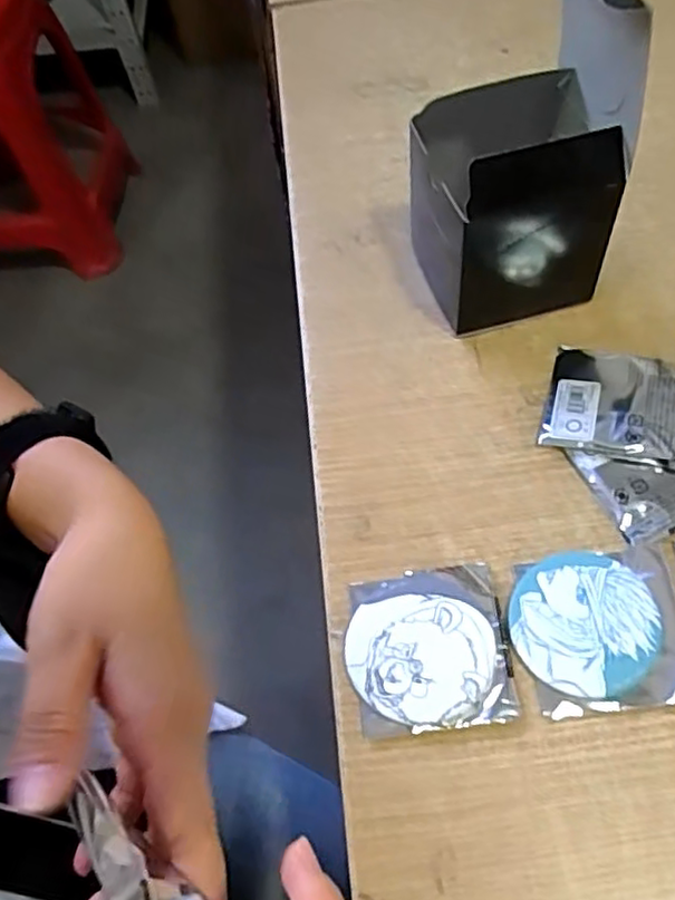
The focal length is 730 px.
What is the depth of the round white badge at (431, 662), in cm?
31.3
